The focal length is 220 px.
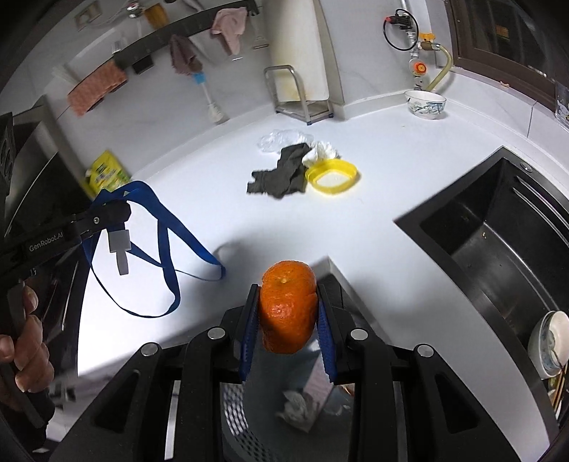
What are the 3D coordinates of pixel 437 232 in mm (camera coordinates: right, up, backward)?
(186, 1, -224)

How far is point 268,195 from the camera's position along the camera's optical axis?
35.6 centimetres

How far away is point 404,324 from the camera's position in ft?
0.560

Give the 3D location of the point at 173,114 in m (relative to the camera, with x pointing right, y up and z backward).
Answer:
(-0.339, 0.361, -0.546)

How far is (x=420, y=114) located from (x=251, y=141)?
45.0cm

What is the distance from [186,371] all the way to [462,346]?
0.220m

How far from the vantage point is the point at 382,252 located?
23.0 cm

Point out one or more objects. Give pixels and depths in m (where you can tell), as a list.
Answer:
- white tissue (323, 149): 0.359 m
- orange mandarin peel (287, 313): 0.094 m
- bowl (552, 342)
- grey clip (120, 248): 0.152 m
- lanyard (167, 248)
- black sink (501, 248)

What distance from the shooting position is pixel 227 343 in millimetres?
72

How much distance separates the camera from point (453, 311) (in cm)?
15.9

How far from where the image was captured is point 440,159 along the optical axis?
31.4cm

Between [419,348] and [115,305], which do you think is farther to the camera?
[115,305]

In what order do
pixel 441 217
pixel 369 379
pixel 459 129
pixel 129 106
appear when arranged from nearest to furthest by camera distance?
pixel 369 379, pixel 441 217, pixel 459 129, pixel 129 106

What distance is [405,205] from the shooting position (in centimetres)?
26.6

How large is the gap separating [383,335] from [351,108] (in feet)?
1.703

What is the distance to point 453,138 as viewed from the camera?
0.351m

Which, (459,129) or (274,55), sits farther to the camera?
(274,55)

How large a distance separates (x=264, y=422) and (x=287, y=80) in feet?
2.549
